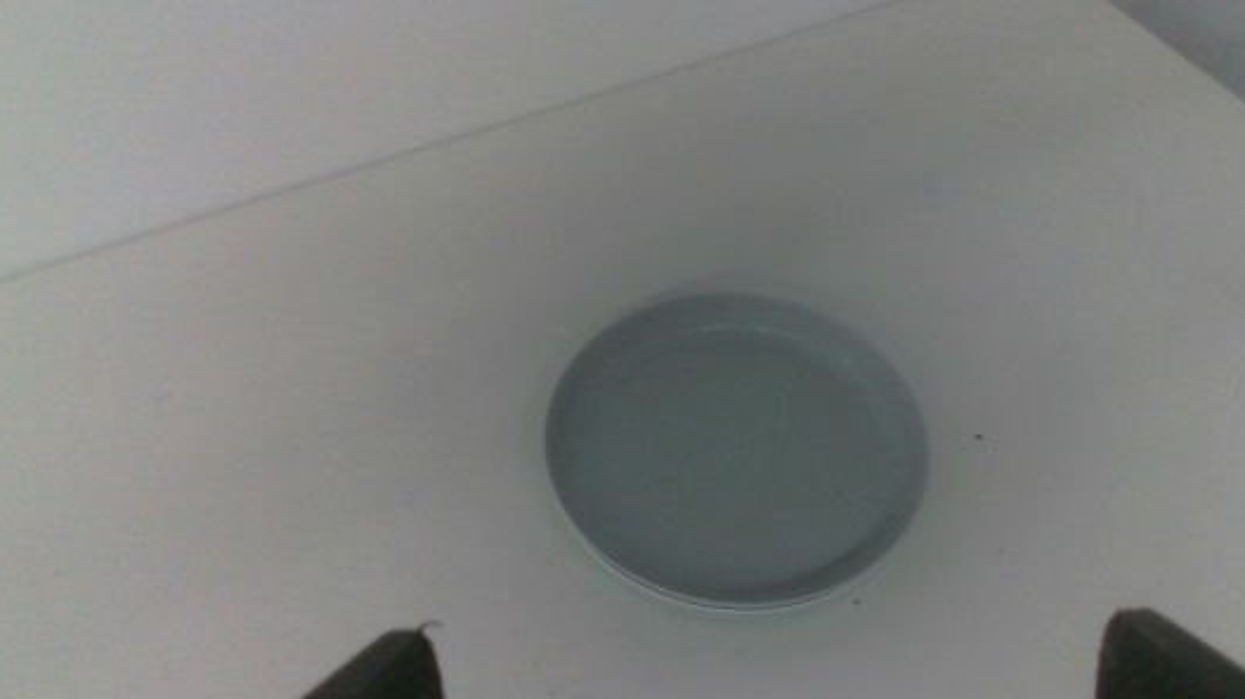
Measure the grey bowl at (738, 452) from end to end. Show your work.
Physical size ≈ 18.6 cm
Edges: (546, 452), (924, 452)
Size in the image = 924 - 546 = 378 px
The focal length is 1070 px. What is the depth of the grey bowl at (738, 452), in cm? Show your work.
Distance from the camera = focal length × physical size / size in the image = 1070 × 18.6 / 378 = 52.7 cm
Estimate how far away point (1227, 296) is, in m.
0.630
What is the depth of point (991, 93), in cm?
73.0
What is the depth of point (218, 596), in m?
0.472
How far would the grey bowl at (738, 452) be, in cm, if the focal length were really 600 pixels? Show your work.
Distance from the camera = focal length × physical size / size in the image = 600 × 18.6 / 378 = 29.5 cm
